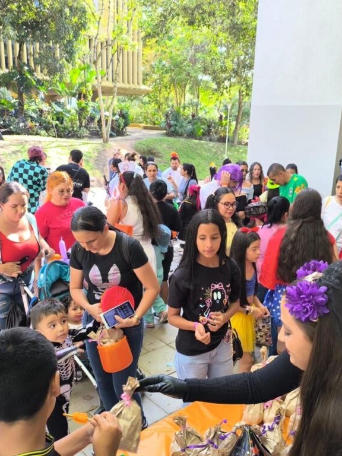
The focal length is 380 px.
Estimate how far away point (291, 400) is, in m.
1.965
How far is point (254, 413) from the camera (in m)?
1.968
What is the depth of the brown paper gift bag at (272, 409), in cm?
196.9
